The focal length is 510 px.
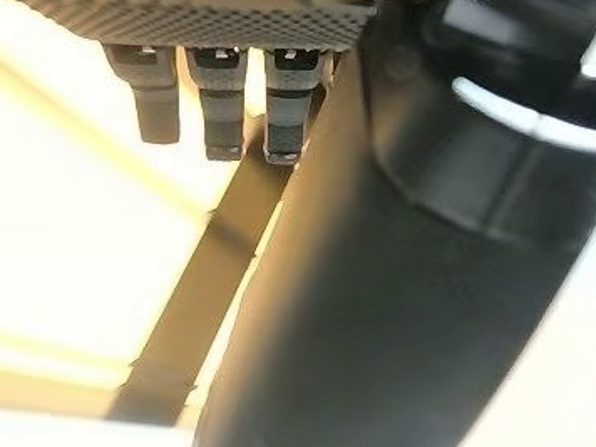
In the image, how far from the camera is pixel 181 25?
7.4 cm

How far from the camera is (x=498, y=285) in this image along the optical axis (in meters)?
0.063

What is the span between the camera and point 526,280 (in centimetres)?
6.3

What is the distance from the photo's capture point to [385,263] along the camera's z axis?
65 mm

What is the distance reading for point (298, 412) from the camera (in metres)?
0.083

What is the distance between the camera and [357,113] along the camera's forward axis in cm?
6.6

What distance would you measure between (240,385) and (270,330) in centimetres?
1.5

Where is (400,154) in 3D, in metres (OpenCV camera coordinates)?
(0.012, -0.008, 0.061)

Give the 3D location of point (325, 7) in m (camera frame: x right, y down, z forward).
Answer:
(0.004, -0.029, 0.066)

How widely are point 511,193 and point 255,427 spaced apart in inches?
2.33

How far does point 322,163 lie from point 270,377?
36mm

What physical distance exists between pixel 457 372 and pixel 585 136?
1.38 inches

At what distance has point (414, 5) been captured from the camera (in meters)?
0.061

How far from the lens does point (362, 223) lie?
0.065 meters

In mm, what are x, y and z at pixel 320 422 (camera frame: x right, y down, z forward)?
(3, 31, 82)

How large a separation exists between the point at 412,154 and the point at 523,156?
0.012 meters

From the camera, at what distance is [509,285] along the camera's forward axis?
0.063 metres

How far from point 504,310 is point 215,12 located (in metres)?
0.055
